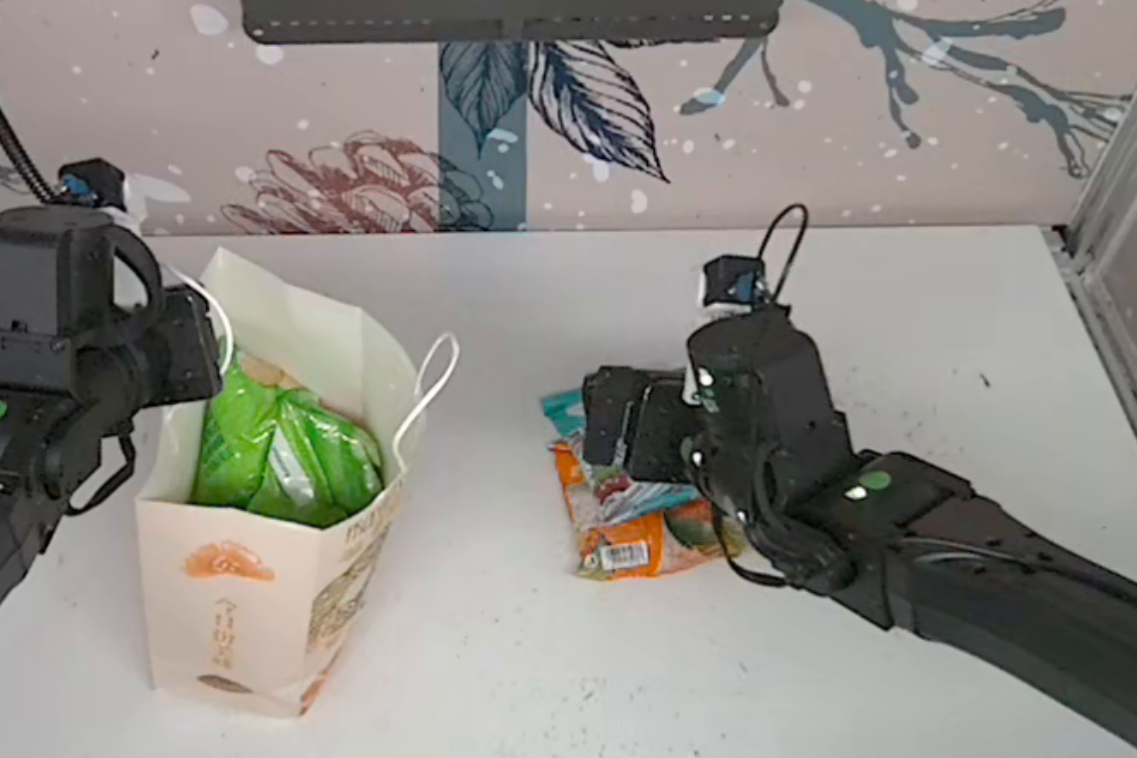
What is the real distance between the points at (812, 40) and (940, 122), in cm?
16.6
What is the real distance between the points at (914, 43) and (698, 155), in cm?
21.4
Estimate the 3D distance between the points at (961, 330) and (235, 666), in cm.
74.0
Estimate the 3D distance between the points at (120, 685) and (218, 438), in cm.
20.3
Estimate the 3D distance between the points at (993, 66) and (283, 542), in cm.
80.3
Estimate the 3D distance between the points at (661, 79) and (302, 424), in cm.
49.6
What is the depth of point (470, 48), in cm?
111.3
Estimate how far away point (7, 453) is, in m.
0.552
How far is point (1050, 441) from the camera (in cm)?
107.8
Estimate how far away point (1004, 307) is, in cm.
117.8
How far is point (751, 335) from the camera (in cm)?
67.0
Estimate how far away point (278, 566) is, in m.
0.757
